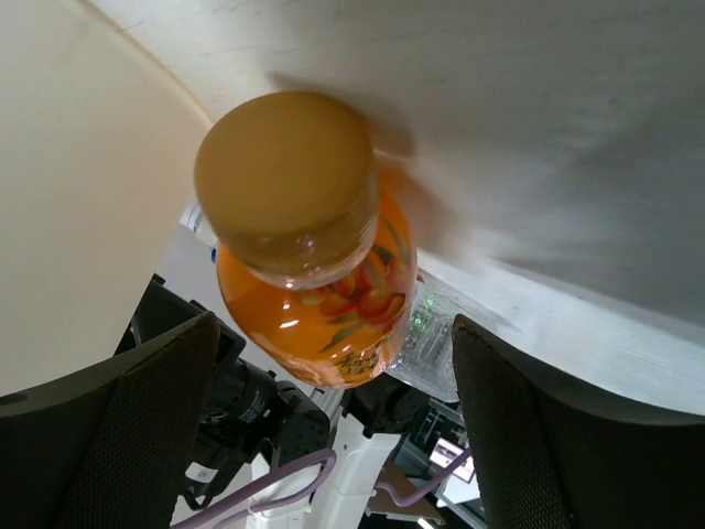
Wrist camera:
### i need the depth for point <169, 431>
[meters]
0.107m

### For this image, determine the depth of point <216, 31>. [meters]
0.095m

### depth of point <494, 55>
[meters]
0.057m

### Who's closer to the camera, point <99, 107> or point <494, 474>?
point <494, 474>

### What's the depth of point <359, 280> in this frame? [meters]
0.114m

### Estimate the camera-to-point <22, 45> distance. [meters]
0.114m

